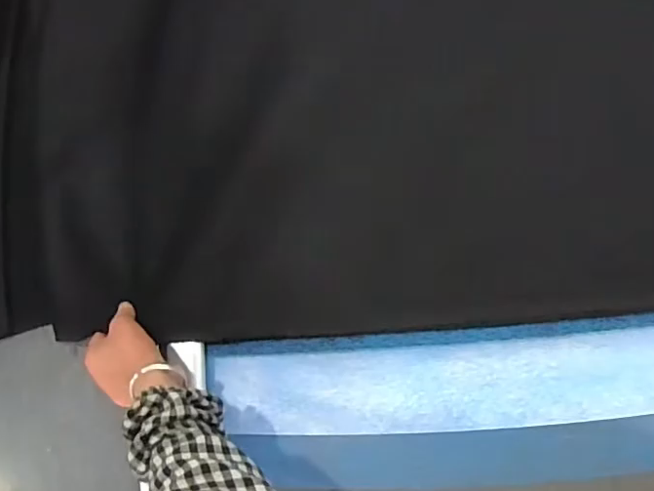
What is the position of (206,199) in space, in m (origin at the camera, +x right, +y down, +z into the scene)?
(-0.136, -0.051, 0.663)

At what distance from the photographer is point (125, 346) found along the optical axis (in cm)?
57.8

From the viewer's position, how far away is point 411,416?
1.783ft

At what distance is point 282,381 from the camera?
23.52 inches

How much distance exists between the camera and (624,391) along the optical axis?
0.484 meters

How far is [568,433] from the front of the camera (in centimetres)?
49.6

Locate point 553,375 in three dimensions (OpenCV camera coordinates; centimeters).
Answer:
(20.4, 12.0, 51.1)

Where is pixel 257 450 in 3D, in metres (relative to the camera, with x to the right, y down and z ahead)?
(-0.077, 0.208, 0.591)

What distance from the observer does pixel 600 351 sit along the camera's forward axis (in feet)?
1.639

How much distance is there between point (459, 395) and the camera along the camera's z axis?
0.535 meters

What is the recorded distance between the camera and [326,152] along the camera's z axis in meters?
0.614

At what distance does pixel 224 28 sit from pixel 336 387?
439 mm

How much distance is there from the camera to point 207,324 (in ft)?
2.060
